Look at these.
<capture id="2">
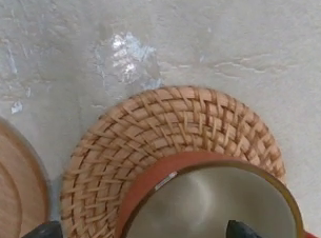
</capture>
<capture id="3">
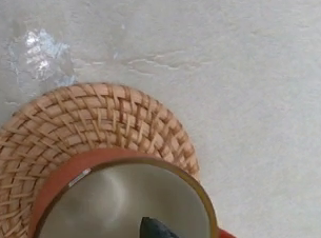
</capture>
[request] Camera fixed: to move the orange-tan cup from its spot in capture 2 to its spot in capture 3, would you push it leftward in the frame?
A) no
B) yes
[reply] B
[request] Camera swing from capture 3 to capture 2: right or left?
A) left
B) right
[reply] A
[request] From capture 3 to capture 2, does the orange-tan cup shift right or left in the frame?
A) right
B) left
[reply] A
